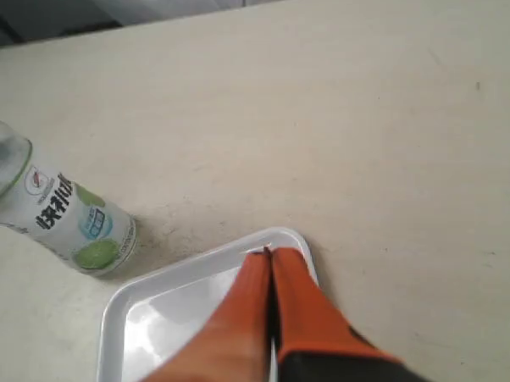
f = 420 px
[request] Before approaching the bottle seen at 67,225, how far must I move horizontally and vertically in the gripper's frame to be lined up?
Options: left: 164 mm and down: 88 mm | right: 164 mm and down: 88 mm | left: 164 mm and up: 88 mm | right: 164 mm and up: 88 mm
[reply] left: 164 mm and down: 88 mm
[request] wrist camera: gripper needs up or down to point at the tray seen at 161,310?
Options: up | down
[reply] down
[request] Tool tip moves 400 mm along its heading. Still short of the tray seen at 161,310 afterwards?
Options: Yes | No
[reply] No
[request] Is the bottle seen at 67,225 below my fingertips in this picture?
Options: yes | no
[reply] no
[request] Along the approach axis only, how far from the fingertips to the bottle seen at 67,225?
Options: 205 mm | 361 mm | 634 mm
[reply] 205 mm
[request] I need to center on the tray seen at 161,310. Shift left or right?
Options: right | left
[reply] left
